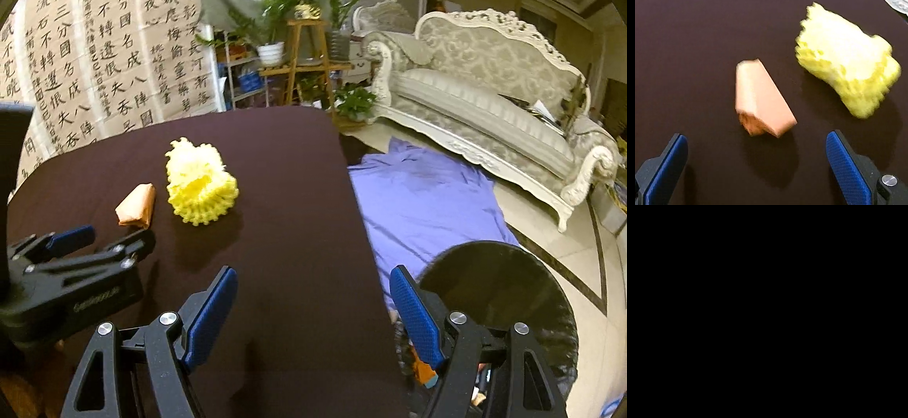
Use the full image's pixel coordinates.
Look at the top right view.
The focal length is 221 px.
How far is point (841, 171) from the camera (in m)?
0.091
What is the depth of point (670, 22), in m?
0.207
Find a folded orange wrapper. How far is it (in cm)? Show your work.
Location: (762, 102)
Opposite edges: (737, 114), (777, 88)
Size in the image = √((777 - 737)² + (114 - 88)²) = 48 px
Actual size ≈ 2.8 cm
Depth = focal length · actual size / size in the image = 221 · 2.8 / 48 = 12.9 cm
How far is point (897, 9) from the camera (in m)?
1.263
